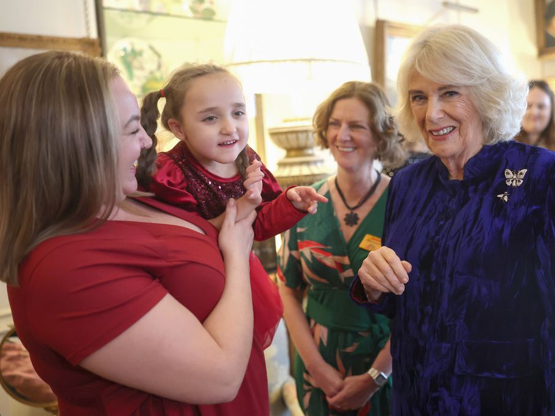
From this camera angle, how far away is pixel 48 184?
94cm

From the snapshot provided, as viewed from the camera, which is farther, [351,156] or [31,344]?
[351,156]

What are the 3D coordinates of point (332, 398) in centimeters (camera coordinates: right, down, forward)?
(20, 69, 190)

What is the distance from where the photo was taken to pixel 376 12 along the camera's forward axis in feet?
12.6

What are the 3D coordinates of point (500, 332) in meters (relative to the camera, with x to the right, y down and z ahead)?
(0.55, 0.31, 1.29)

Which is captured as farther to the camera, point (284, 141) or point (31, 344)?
point (284, 141)

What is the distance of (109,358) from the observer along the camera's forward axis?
90 centimetres

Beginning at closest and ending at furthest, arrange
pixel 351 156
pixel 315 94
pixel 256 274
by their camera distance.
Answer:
pixel 256 274
pixel 351 156
pixel 315 94

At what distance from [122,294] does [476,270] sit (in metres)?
0.86

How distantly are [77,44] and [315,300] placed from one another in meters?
1.58

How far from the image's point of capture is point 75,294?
88 cm

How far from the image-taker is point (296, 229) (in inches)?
80.8

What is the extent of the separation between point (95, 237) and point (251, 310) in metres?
0.34

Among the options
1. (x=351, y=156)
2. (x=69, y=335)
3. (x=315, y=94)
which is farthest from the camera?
(x=315, y=94)

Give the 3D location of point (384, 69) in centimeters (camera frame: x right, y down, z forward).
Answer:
(77, -101, 378)

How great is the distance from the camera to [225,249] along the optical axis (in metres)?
1.16

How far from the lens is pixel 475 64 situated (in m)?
1.40

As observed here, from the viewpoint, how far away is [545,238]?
4.08ft

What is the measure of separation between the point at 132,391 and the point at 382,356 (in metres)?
1.10

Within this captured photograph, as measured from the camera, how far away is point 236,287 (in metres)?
1.08

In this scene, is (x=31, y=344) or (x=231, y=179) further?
(x=231, y=179)

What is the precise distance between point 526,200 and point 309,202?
539 mm

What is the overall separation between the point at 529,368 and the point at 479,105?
691 mm
